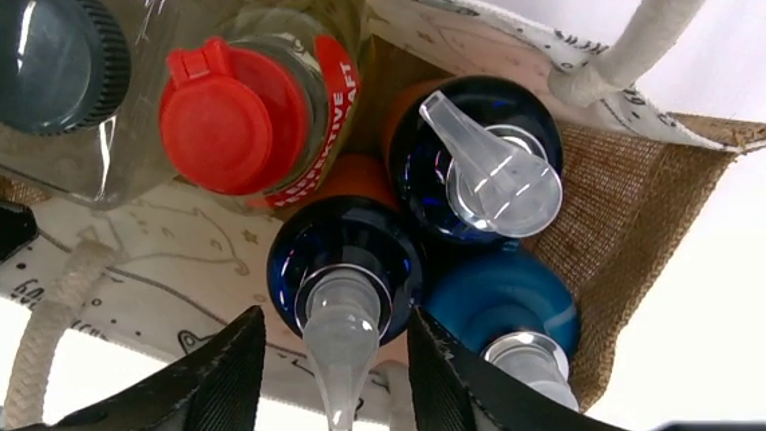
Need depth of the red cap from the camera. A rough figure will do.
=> 94mm.
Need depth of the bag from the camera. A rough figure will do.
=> 166mm.
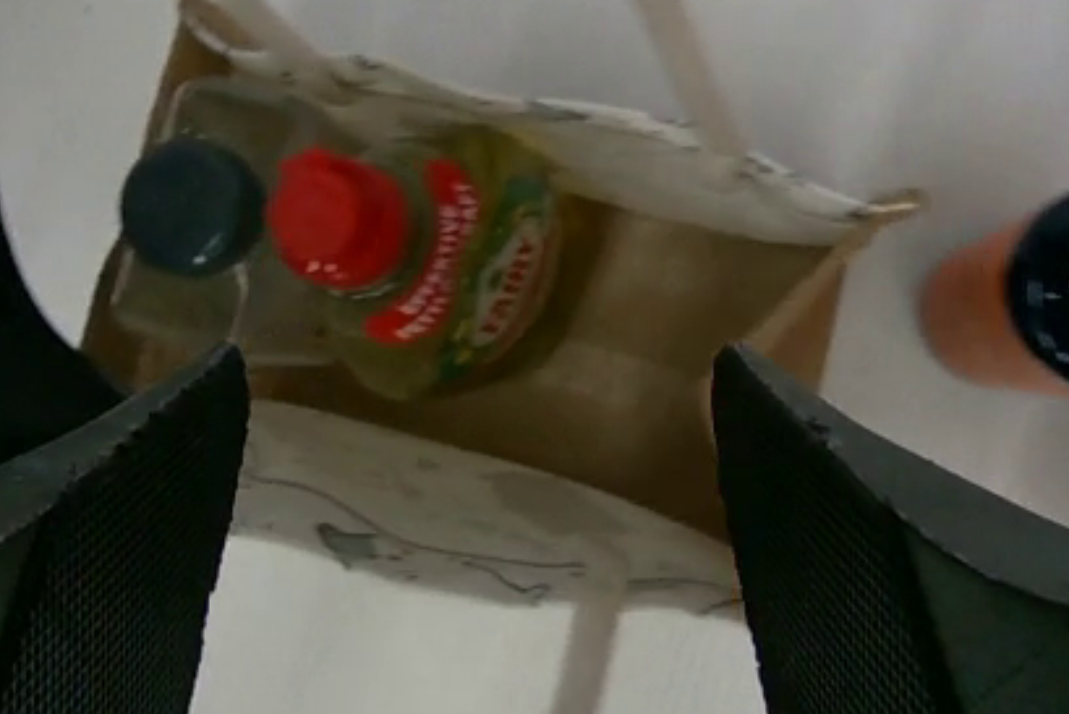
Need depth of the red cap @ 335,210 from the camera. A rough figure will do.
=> 225mm.
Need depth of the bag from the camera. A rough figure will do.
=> 377mm.
